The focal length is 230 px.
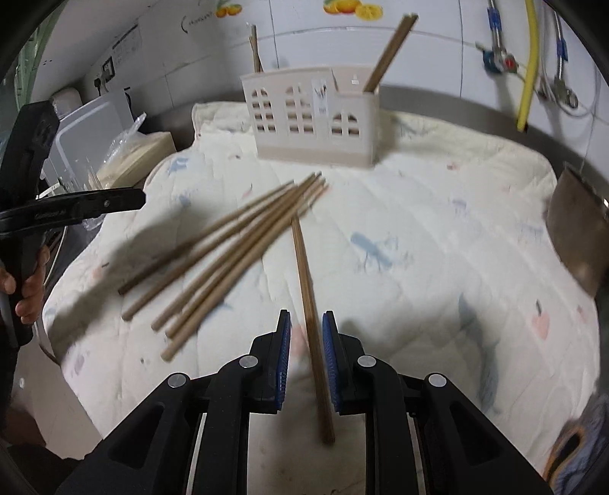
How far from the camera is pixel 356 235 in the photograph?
20.7 cm

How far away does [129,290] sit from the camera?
0.188 m

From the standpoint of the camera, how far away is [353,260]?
0.188m

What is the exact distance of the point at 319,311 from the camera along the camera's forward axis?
0.160 meters

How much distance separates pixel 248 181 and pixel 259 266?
0.161 m

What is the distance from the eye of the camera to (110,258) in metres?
0.227

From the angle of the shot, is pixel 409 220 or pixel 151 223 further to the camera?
pixel 151 223

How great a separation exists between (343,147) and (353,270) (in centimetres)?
18.7

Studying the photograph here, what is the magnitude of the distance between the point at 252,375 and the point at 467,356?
0.137 metres

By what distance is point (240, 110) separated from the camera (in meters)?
0.375

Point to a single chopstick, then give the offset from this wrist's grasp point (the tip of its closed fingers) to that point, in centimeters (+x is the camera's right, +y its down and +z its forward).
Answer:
[310,312], offset (0.4, 0.0, 2.9)

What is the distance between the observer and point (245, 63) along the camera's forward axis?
1.109ft

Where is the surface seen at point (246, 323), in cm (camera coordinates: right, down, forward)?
(-4.0, 4.6, 15.8)

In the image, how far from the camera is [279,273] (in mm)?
187

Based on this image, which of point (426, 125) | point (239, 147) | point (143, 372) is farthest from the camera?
point (239, 147)

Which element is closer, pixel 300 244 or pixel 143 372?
pixel 143 372

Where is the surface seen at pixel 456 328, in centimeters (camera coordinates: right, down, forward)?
(10.8, 4.9, 13.4)

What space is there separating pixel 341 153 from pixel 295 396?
0.286 m
